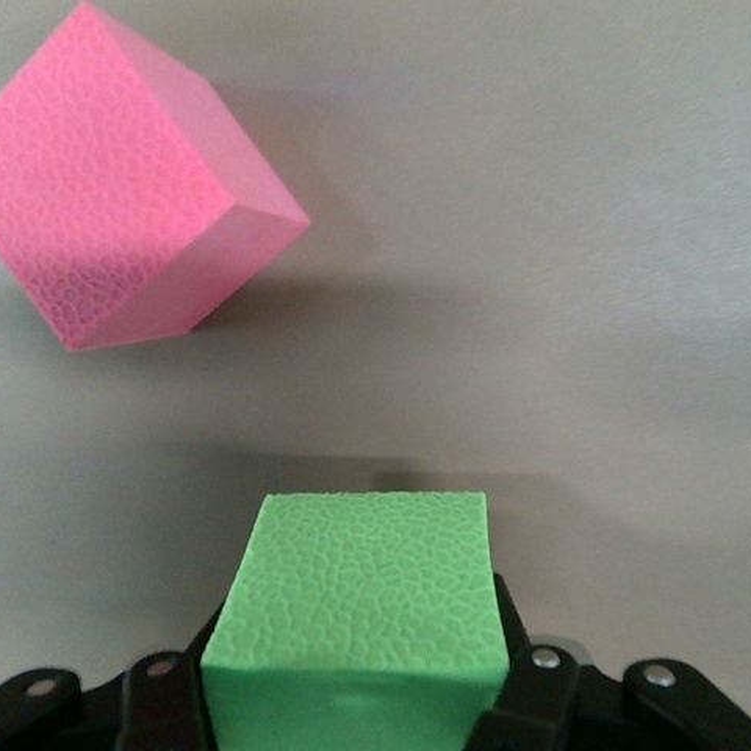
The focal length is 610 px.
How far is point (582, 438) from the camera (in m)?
0.196
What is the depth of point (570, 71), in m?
0.179
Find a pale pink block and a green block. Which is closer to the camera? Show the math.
Pale pink block: pixel (111, 179), depth: about 13.8 cm
Green block: pixel (357, 640), depth: about 11.7 cm
Compare the depths: 11.7 < 13.8
Closer: green block
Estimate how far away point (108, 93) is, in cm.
13.5
